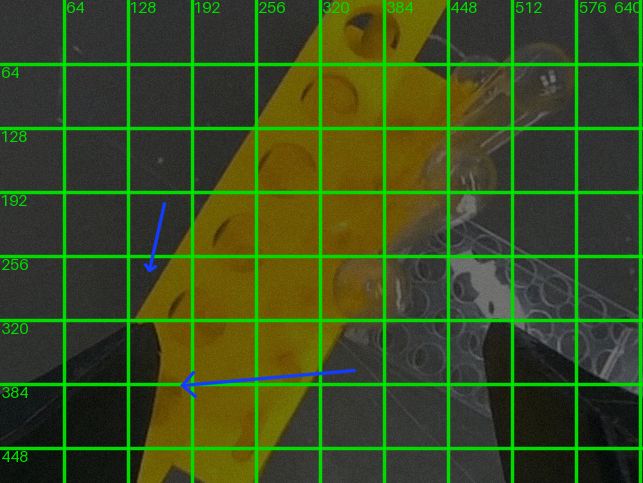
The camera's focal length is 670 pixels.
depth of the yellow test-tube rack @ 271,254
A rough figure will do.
Approx. 247 mm.
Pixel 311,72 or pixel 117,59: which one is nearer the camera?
Pixel 311,72.
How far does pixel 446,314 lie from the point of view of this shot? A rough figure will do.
Approx. 323 mm.
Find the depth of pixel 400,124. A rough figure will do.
Approx. 336 mm.
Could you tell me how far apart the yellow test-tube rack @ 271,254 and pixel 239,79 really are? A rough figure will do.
Approx. 136 mm.
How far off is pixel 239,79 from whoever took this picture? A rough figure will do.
Approx. 347 mm.
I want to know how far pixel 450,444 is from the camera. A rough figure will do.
Approx. 332 mm.
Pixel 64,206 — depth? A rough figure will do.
Approx. 332 mm.
